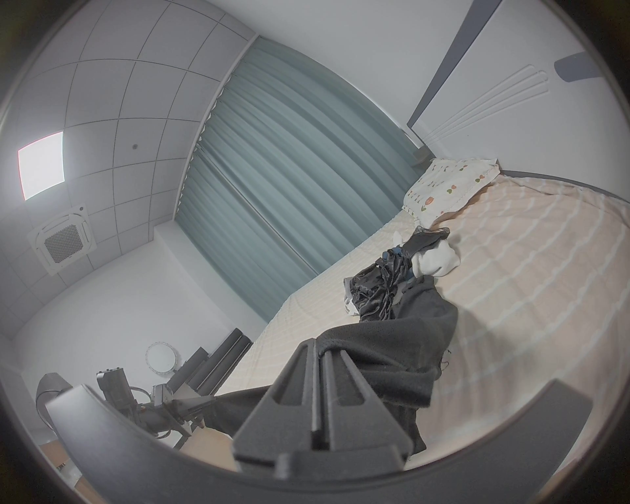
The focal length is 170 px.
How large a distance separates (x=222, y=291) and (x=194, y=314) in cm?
63.4

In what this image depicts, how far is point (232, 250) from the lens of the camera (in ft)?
8.17

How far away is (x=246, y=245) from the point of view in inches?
91.99

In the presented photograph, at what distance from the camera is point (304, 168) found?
164.2 cm

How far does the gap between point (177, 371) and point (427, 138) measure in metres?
3.58

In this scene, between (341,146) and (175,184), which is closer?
(341,146)

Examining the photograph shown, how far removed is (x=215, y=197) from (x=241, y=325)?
2118 mm

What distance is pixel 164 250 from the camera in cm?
247.2

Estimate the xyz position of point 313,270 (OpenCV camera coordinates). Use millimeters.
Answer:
(-13, 231, 2123)

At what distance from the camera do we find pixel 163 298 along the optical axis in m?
2.18

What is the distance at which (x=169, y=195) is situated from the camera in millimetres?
2246

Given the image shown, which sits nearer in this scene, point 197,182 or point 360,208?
point 360,208

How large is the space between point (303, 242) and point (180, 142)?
7.309 ft

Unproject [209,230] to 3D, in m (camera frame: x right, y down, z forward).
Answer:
(-1.738, -0.355, 2.506)

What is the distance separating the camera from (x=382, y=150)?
4.445ft

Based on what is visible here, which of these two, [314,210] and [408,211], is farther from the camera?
[314,210]

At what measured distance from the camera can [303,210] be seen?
1.84 meters

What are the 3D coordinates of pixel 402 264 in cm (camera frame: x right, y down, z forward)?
(27.1, 3.8, 49.2)

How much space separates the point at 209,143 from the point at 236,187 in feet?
2.62

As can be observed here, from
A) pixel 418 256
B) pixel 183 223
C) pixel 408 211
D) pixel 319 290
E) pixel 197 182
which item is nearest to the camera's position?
pixel 418 256

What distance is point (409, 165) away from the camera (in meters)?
1.34

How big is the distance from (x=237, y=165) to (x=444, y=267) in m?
2.26

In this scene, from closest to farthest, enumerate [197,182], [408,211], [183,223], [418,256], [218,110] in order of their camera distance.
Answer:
[418,256] < [408,211] < [218,110] < [197,182] < [183,223]
